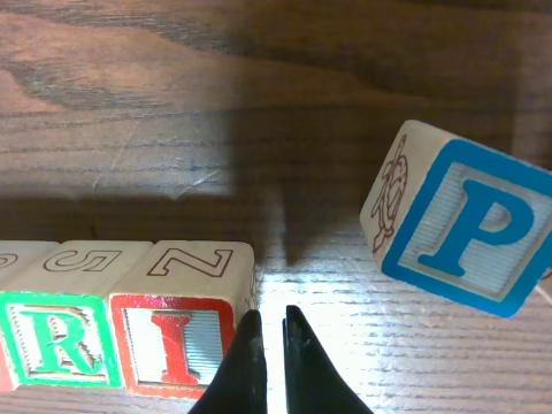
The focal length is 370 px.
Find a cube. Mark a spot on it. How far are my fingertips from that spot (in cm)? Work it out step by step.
Where the fingertips would meet: at (262, 342), depth ≈ 9.5 cm
Cube: at (472, 216), depth ≈ 7.0 cm
Ahead = object depth - fingertip depth = 7.0 - 9.5 = -2.5 cm
Right of the fingertips ≈ 4.0 cm
Down from the fingertips ≈ -3.3 cm
Straight-line distance = sqrt(ahead^2 + right^2 + down^2) = sqrt((-2.5)^2 + 4.0^2 + (-3.3)^2) = 5.8 cm
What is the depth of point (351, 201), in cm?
10.2
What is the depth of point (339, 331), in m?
0.12
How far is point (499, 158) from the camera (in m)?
0.07
